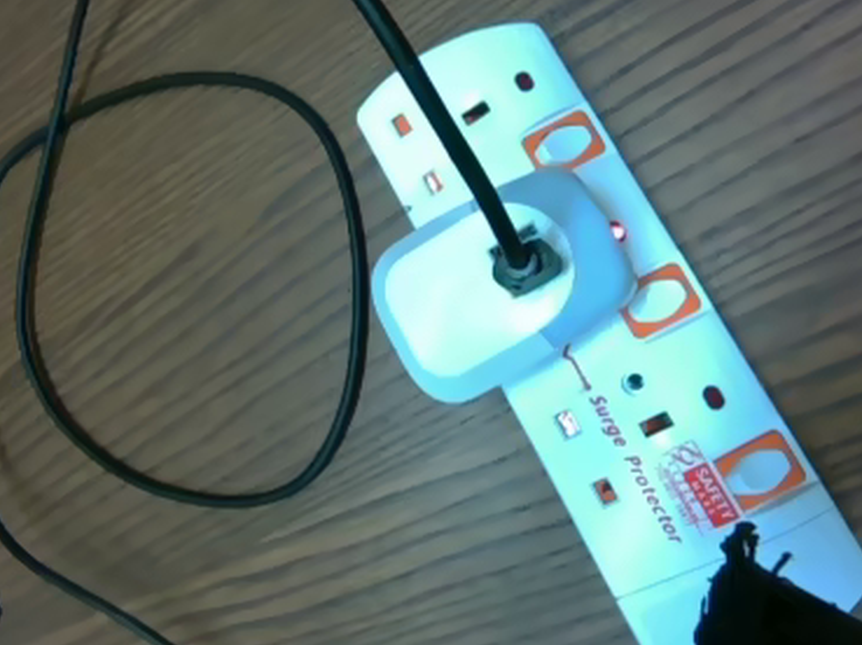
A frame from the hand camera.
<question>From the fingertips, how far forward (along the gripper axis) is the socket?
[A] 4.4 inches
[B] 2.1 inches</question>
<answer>[A]</answer>
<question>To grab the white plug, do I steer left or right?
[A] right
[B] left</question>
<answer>[A]</answer>
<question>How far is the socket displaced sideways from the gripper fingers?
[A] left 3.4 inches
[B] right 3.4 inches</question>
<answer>[B]</answer>
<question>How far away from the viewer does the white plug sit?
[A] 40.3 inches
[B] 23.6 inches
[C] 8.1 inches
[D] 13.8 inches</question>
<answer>[C]</answer>
